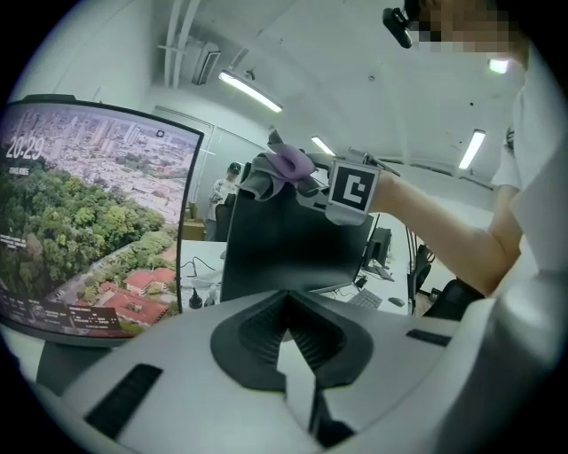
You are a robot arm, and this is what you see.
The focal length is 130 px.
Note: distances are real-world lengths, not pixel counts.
Straight-line distance, the spot at (257,110) to the spot at (394,136): 327 cm.
Straight-line distance, the spot at (364,161) to the spot at (232,244): 28 cm.
Straight-line distance, the spot at (277,171) to the spot at (252,117): 318 cm.
Between the spot at (277,171) and the spot at (252,117), the one lying at greater depth is the spot at (252,117).
In this image, the depth of the spot at (232,244) is roughly 26 cm.
